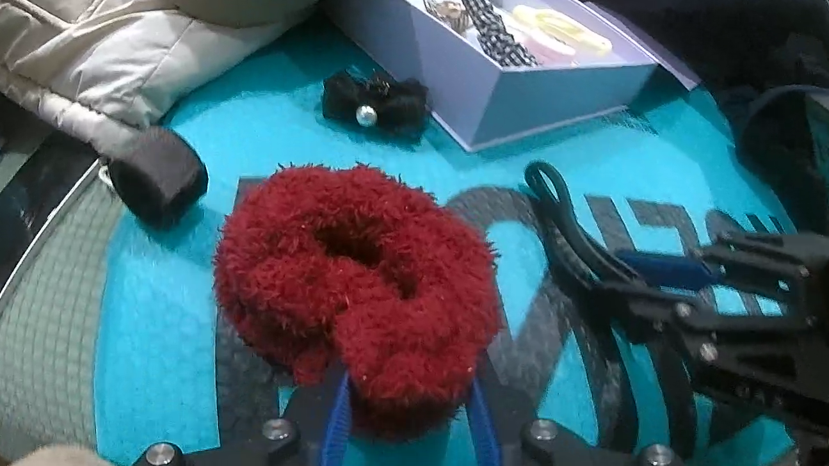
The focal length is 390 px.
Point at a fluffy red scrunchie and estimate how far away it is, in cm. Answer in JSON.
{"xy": [356, 292], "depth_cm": 11.8}
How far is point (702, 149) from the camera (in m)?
0.334
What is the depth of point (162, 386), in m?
0.124
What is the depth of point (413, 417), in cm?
10.1
